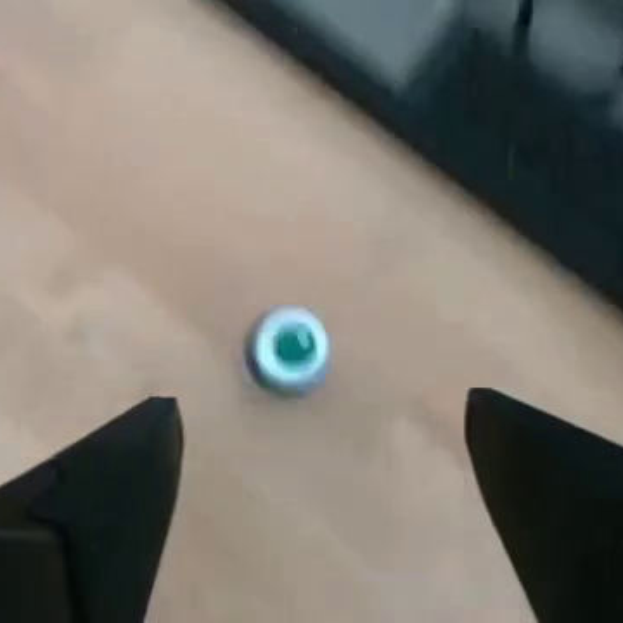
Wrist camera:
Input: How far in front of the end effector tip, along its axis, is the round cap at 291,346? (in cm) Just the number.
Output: 18.4
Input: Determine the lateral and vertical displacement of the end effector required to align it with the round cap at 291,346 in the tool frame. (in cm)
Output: 0.1 left, 6.9 down
